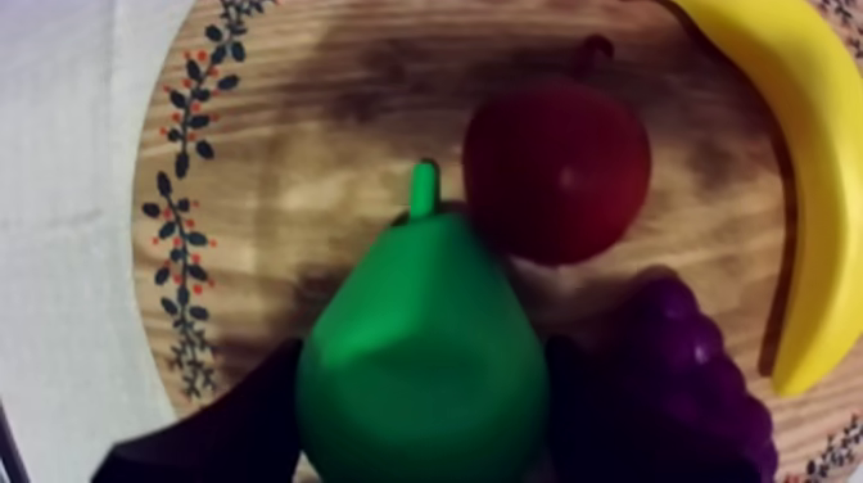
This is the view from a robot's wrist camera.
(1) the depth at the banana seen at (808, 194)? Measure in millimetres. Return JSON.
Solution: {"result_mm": 123}
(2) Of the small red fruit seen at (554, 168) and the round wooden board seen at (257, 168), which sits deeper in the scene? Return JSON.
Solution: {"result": "round wooden board"}
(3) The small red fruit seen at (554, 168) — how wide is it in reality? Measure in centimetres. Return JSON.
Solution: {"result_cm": 4.6}
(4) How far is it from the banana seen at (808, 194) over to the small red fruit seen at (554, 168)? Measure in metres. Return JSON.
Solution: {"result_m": 0.090}
